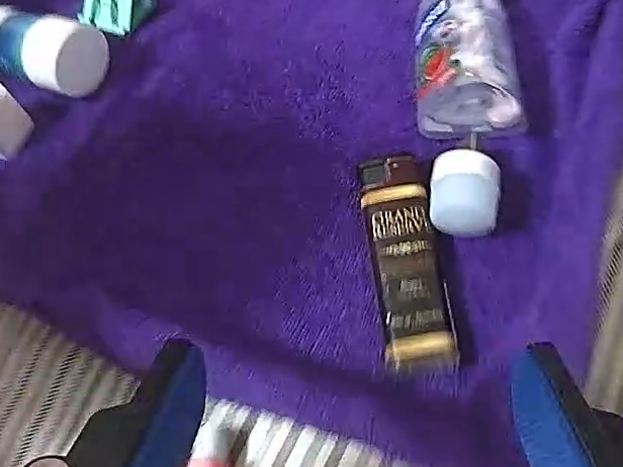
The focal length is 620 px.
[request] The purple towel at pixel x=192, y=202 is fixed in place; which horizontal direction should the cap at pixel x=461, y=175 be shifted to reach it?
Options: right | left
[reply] left
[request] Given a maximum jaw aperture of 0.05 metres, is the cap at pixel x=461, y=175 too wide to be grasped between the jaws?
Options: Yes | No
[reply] No
